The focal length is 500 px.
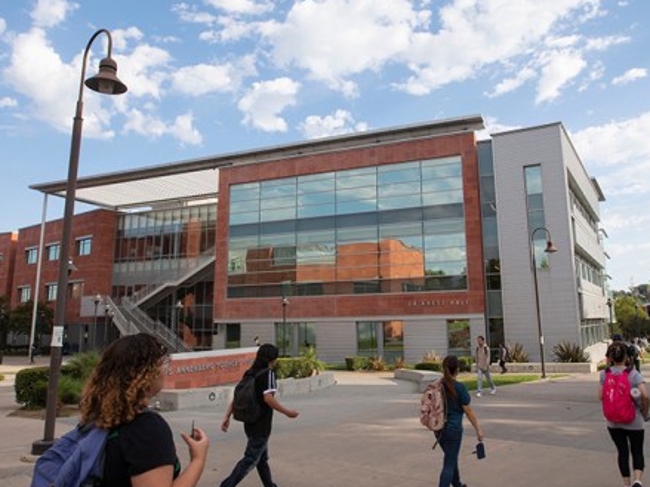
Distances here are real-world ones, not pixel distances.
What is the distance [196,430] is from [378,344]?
31638 millimetres

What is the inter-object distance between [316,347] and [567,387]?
64.2 ft

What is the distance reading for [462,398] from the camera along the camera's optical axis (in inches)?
227

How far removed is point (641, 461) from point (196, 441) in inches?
226

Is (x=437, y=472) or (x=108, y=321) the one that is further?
(x=108, y=321)

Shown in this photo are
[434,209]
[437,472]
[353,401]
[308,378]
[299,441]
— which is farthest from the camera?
[434,209]

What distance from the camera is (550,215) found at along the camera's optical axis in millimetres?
30688

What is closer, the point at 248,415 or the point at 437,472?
the point at 248,415

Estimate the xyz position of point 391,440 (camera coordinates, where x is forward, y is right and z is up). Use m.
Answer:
(9.31, 1.25, -3.68)

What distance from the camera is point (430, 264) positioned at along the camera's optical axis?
108ft

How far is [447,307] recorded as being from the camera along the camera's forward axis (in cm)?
3171

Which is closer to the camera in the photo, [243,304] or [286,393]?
[286,393]

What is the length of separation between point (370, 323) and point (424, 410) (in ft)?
92.8

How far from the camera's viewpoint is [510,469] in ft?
23.1

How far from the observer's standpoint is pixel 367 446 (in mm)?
8833

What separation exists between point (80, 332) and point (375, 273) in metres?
31.8

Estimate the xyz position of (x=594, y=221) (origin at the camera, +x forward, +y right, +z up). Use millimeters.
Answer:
(52473, 28554, 2342)

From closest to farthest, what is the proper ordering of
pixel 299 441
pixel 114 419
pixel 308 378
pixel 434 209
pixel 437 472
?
pixel 114 419 → pixel 437 472 → pixel 299 441 → pixel 308 378 → pixel 434 209

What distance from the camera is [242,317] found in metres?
37.6

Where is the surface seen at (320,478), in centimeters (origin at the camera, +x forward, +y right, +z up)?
(686, -6, -323)

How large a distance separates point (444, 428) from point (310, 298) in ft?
98.9

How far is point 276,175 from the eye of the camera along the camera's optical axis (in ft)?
128

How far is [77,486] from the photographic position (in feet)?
6.69
